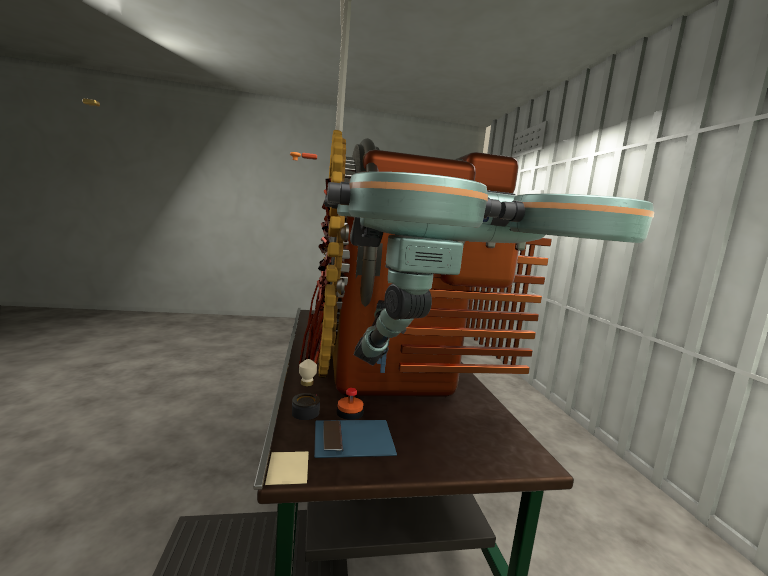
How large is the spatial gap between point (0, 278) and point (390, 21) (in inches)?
235.49

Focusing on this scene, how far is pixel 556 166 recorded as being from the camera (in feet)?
12.524

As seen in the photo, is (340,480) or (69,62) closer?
(340,480)

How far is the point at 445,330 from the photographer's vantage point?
1.583m

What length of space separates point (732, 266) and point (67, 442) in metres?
4.286

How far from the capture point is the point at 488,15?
2.712 m

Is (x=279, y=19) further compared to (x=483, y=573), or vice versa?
(x=279, y=19)

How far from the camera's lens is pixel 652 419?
2587mm

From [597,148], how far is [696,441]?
2401 mm

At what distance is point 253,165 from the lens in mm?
5205

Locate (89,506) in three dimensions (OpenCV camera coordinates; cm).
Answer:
(-154.7, 114.8, 191.4)

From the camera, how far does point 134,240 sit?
202.07 inches

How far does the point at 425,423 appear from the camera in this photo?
147.7 cm

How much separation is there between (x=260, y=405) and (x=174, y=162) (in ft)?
12.587

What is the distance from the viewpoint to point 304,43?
3.427 metres

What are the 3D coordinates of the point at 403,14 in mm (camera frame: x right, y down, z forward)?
(150, -2102, 2801)

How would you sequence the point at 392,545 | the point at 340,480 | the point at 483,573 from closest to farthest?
1. the point at 340,480
2. the point at 392,545
3. the point at 483,573

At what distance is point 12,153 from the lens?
469.9 centimetres

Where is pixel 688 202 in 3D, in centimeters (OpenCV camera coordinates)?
(202.5, -56.8, 242.3)

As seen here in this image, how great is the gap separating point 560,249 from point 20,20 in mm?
5701

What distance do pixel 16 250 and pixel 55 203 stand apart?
836mm

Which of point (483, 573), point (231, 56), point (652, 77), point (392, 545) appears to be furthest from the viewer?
point (231, 56)

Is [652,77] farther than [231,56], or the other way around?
[231,56]
